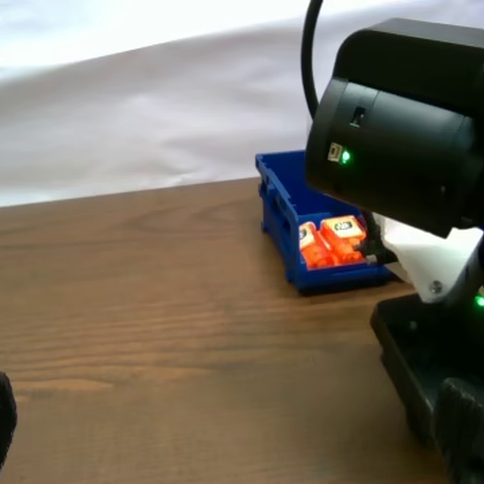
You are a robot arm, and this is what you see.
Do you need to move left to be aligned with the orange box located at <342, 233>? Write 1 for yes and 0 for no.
0
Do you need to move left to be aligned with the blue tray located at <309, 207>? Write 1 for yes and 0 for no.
0
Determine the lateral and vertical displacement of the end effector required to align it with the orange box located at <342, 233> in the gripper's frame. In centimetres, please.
It's 10.1cm to the right and 10.3cm down.
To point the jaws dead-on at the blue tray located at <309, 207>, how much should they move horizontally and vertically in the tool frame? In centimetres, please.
Go 8.6cm to the right and 12.1cm down.
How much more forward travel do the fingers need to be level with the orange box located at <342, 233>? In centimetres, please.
Around 31.2cm to go.
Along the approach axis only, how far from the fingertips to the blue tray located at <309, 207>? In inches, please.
Something like 16.5in.
